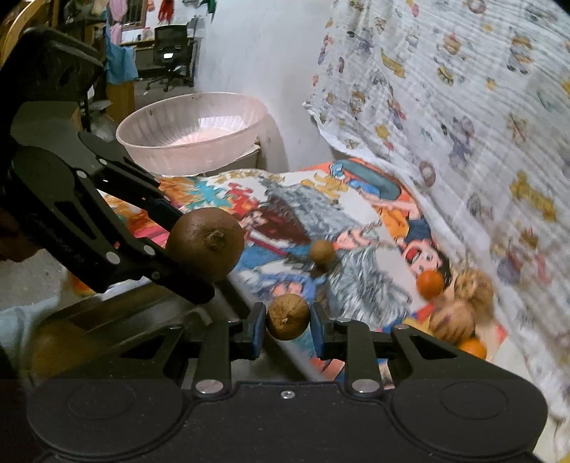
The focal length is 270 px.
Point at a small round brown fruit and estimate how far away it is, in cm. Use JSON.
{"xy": [288, 317], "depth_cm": 13.9}
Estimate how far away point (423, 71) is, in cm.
30.2
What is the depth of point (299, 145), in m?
0.750
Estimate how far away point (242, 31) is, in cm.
105.0
